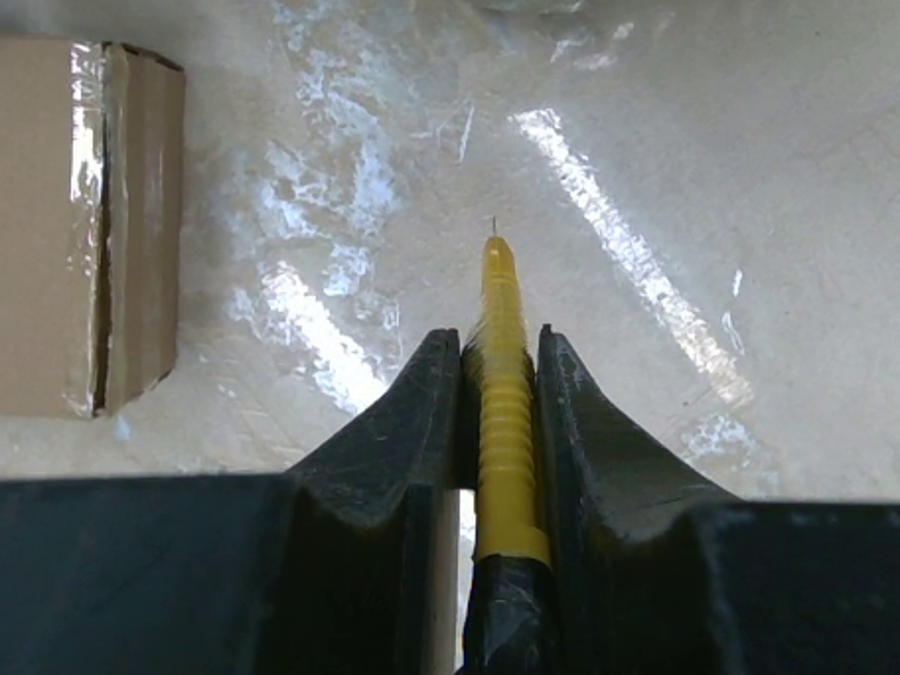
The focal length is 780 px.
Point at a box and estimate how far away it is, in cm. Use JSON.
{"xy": [20, 158], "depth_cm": 21.9}
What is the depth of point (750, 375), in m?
0.293
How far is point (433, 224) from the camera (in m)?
0.284
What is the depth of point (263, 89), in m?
0.278
